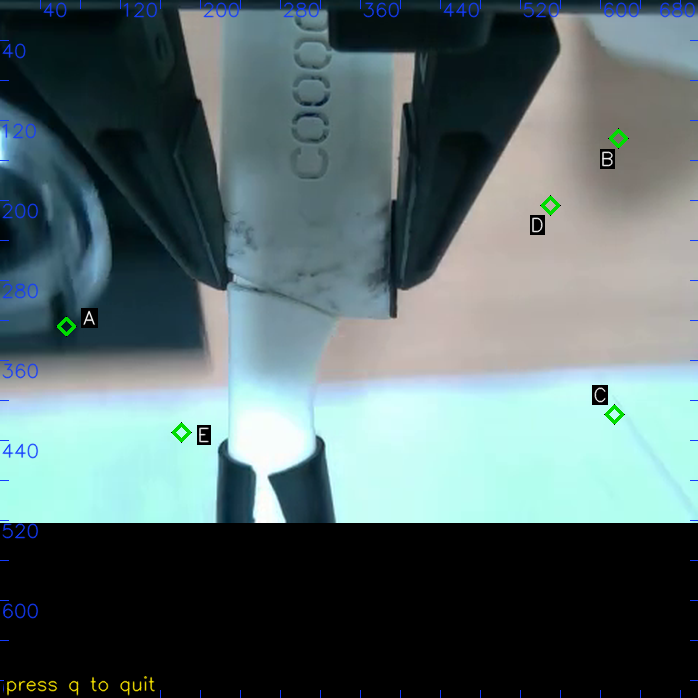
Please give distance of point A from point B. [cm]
around 55.8 cm

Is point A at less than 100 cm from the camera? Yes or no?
yes

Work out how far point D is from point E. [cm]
around 44.3 cm

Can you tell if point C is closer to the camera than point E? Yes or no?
no

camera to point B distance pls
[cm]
around 43.7 cm

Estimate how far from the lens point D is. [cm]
around 47.1 cm

